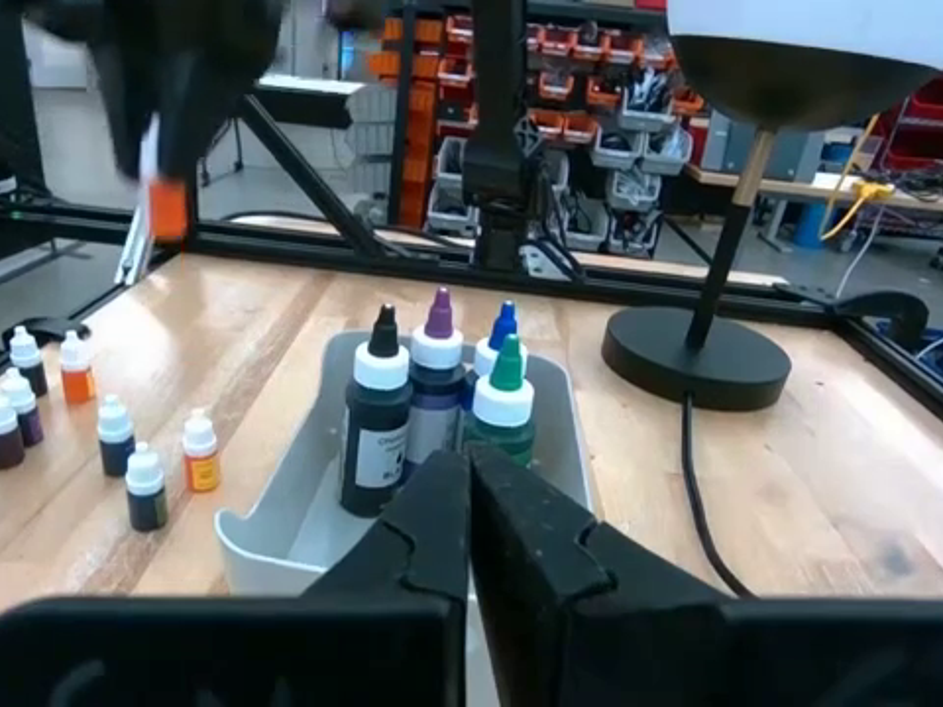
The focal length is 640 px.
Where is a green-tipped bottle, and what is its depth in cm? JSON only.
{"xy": [503, 429], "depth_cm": 29.2}
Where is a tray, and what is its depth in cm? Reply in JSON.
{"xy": [293, 537], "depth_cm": 32.7}
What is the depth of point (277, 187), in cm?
342.9
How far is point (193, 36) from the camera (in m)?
0.248
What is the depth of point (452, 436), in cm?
35.6
